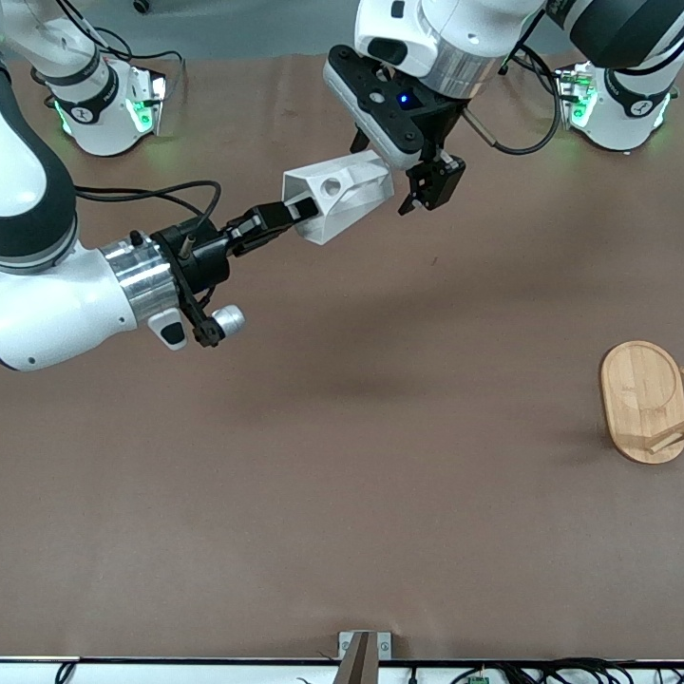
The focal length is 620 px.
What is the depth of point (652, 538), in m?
1.013
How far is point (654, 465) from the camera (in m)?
1.046
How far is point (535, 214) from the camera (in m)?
1.235
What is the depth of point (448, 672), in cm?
95.9
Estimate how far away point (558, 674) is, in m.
0.944
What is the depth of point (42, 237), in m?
0.500
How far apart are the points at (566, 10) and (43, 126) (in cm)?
119.1
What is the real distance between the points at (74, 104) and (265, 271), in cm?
47.3
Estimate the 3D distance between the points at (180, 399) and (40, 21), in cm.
68.3
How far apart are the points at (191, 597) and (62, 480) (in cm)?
30.8
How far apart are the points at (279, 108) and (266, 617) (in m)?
0.998
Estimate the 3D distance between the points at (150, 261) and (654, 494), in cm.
88.7
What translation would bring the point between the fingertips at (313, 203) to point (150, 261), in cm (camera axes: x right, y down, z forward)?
-14.9, 8.2, -11.8
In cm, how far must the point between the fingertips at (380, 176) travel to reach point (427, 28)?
22.4
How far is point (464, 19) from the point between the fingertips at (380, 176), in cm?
25.0
